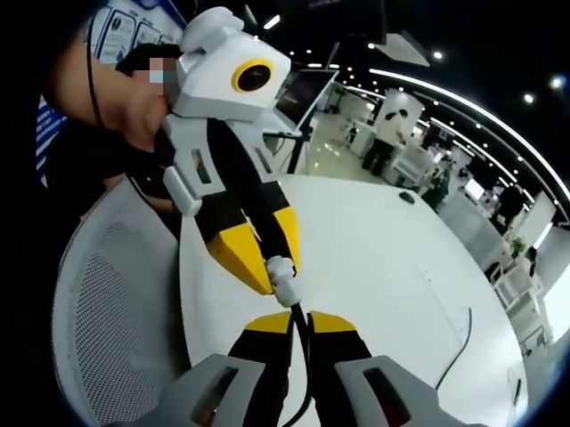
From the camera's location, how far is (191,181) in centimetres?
9.0

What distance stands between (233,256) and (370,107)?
19.444ft

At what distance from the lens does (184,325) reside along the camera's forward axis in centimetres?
21.0

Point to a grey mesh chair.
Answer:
(97, 294)

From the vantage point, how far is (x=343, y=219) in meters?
0.529

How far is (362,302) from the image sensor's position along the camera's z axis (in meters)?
0.331

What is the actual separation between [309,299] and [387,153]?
3411 millimetres

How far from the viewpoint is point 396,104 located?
4.111 m

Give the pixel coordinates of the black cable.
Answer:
[309,375]

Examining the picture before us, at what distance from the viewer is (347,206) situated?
0.591 meters

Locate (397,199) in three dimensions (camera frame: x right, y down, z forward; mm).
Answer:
(496, -101, 796)

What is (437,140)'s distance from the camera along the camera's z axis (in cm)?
235.6

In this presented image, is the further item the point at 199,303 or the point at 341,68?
the point at 341,68

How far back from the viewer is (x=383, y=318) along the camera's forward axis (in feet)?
1.022

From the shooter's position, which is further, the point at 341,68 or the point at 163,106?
the point at 341,68

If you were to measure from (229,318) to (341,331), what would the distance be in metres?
0.226

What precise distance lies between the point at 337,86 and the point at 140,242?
615.5 centimetres

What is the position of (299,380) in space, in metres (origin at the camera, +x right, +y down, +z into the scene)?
(0.009, 0.227, 0.197)

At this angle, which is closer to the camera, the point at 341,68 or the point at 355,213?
the point at 355,213
